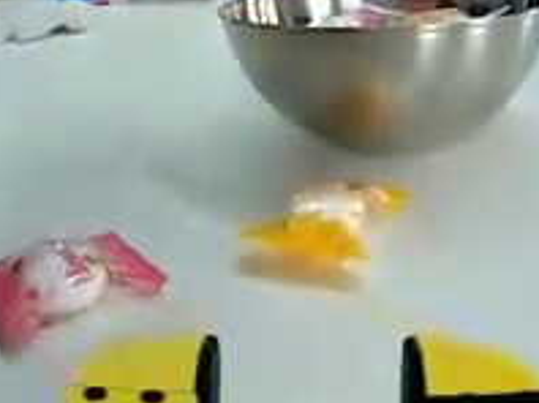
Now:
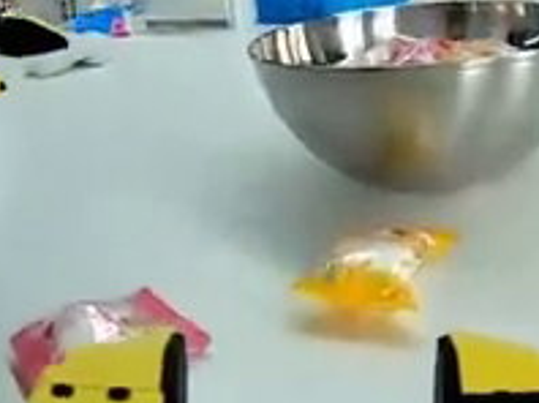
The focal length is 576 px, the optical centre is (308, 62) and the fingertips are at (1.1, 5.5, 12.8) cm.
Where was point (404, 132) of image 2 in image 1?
[361, 91]
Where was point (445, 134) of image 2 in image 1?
[400, 96]
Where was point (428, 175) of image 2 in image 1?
[385, 136]
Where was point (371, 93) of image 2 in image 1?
[331, 53]
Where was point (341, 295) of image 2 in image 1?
[294, 242]
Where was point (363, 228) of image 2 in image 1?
[318, 181]
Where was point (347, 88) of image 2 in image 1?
[308, 47]
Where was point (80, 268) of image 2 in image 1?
[46, 209]
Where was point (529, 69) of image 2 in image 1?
[485, 36]
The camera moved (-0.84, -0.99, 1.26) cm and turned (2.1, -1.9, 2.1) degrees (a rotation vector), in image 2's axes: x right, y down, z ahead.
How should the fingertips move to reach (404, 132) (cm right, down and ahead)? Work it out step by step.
In image 1: (361, 91)
Lens distortion: small
With the camera's turn undone = (361, 91) rotated by (-2.1, 1.9, -2.1) degrees = (382, 110)
Disparity in x = 382 - 404 = -22 px
Pixels from centre = 382 - 308 = 74 px
Depth = (focal length * move right - pixels from centre * move ahead) / disparity = (576 * (-0.84) - 74 * 1.26) / (-22) = (-483.84 - 93.24) / (-22) = -577.08 / (-22) = 26.2 cm
Right of the camera = (x - centre x) * depth / focal length = (404 - 308) * 26.2 / 576 = 4.4 cm
Down from the camera = (y - centre y) * depth / focal length = (132 - 62) * 26.2 / 576 = 3.2 cm
Offset = (right, down, depth) - fingertips = (4.4, 3.2, 26.2) - (1.1, 5.5, 12.8) = (3.3, -2.3, 13.4) cm
Between the fingers? no
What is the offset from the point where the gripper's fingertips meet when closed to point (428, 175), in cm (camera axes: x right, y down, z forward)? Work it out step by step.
In image 1: (385, 136)
Lens distortion: too large to triangulate
Estimated depth ≈ 27.3 cm
Right of the camera ≈ 5.9 cm
Down from the camera ≈ 5.5 cm
Offset = (right, down, depth) - fingertips = (5.9, 5.5, 27.3) - (1.1, 5.5, 12.8) = (4.8, 0.0, 14.5) cm
Between the fingers? no
